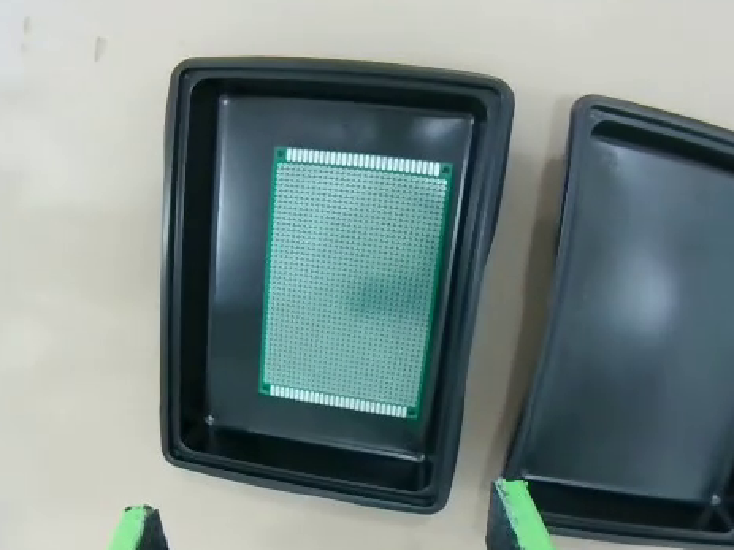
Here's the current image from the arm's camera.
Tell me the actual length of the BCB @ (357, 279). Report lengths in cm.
About 11.8 cm, I think.
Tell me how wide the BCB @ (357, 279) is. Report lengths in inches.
3.1 in, roughly.
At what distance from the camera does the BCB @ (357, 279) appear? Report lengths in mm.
257 mm from the camera.
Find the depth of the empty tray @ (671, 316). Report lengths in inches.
Approximately 9.3 in.
